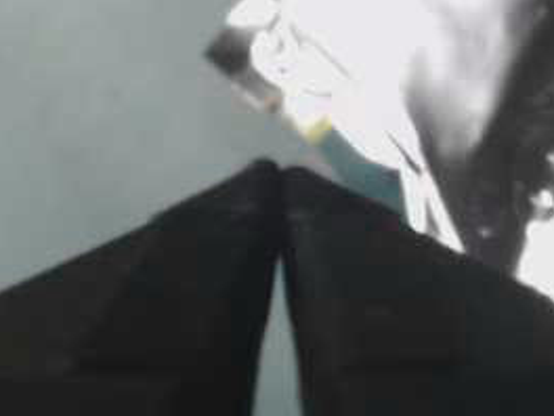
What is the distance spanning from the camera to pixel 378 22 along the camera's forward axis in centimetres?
38.9

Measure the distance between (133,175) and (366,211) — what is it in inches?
13.97

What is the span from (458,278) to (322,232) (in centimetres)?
1.9

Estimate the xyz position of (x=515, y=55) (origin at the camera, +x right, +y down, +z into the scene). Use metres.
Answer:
(0.062, -0.040, 0.356)

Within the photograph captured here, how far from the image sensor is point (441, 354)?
0.092 m

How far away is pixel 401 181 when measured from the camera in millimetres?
376

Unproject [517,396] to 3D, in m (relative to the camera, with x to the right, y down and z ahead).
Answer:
(0.015, 0.012, 0.084)

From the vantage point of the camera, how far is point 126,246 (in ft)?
0.395

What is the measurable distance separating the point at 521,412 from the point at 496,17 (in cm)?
29.0

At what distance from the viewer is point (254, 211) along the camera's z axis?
132 mm

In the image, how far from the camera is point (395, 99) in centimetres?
38.0

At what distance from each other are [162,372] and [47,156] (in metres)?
0.437

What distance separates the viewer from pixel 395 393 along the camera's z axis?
8.6cm

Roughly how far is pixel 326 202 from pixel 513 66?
0.231m

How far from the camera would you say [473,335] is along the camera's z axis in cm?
9.5

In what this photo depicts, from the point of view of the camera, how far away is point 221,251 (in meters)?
0.119

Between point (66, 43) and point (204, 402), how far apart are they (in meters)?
0.434

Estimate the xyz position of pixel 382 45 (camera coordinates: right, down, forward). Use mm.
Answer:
(30, -46, 386)
